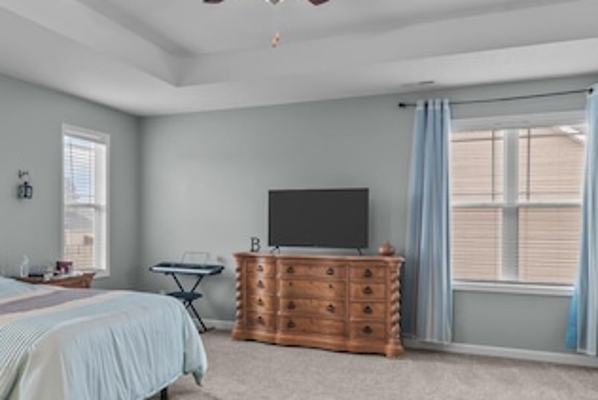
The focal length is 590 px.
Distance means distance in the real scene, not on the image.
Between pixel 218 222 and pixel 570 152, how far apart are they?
347 cm

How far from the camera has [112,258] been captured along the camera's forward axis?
21.3ft

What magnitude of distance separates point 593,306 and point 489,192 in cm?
127

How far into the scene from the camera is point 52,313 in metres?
3.17

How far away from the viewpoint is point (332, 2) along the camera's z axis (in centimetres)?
441

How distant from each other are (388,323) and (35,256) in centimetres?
336

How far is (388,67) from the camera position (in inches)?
201

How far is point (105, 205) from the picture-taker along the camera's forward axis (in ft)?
21.0

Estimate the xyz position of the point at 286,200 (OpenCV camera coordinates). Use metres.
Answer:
(-0.16, 0.00, 6.23)

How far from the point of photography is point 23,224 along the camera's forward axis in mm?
5097

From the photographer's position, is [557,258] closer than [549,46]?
No

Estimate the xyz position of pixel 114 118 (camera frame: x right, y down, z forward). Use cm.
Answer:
(-213, -94, 654)

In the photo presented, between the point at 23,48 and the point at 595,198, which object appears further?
the point at 595,198

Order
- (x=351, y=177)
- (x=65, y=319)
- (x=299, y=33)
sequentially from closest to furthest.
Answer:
1. (x=65, y=319)
2. (x=299, y=33)
3. (x=351, y=177)

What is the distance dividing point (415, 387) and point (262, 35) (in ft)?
9.94

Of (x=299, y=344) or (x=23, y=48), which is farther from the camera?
(x=299, y=344)

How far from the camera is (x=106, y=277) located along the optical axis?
639 cm

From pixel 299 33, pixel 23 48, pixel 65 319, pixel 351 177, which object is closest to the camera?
pixel 65 319

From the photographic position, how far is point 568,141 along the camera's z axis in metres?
5.80

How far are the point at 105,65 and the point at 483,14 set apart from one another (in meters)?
2.93

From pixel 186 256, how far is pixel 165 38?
2742 mm

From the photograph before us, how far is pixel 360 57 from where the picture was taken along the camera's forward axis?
5030mm

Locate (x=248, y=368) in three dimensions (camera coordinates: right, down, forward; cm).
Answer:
(-44, 141, 490)
